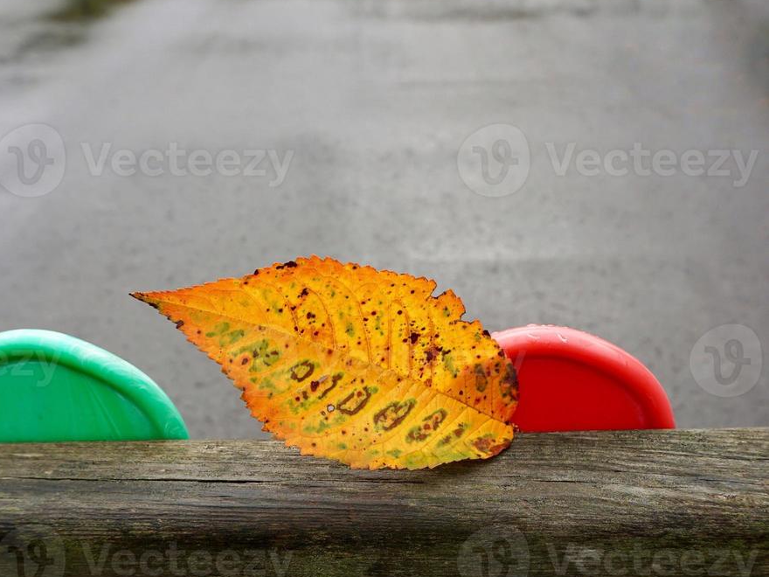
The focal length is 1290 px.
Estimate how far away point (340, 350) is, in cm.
32.5
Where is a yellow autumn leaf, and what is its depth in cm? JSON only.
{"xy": [355, 362], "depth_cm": 32.6}
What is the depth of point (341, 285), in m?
0.322
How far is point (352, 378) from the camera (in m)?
0.326
